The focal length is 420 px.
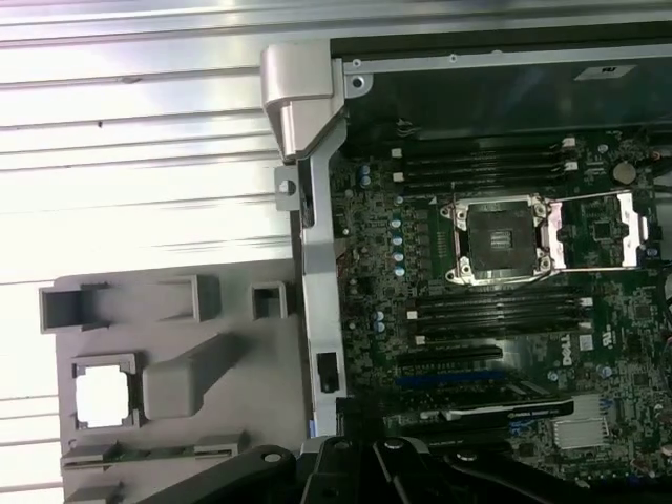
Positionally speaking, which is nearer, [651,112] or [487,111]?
[487,111]

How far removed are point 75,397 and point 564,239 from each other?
45.0cm

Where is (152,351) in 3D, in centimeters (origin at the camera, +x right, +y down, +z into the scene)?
(-16.1, 8.2, 36.2)

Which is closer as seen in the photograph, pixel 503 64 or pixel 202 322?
pixel 503 64

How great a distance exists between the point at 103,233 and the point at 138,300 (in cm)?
7.0

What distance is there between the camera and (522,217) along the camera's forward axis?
360mm

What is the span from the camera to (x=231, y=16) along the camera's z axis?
0.384 metres

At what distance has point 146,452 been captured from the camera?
35.4 cm

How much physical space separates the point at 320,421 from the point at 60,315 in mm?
260

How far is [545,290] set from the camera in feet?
1.180

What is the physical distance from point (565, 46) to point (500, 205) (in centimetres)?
16.2

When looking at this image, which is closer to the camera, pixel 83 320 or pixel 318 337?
pixel 318 337

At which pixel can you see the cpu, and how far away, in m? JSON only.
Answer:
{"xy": [103, 397], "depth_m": 0.344}

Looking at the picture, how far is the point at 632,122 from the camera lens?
0.355 metres

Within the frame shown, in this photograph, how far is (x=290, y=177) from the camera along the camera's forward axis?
0.224 m

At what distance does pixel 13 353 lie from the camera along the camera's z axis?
0.366 meters

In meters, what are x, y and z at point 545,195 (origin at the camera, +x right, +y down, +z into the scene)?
(0.185, -0.054, 0.364)

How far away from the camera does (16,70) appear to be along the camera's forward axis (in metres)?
0.375
